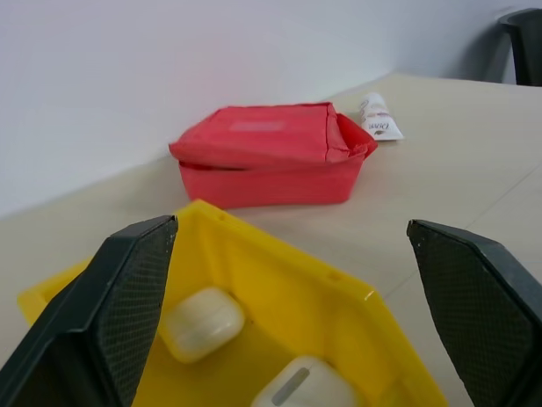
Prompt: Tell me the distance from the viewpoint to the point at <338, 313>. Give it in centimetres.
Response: 18.2 centimetres

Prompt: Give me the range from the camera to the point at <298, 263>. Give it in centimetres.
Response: 19.4 centimetres

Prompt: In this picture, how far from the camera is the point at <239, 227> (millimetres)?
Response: 235 millimetres

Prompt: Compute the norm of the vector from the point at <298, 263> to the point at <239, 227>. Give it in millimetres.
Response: 58 millimetres

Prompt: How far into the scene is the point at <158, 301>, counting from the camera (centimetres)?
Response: 8.2 centimetres

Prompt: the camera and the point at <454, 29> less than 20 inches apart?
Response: Nope

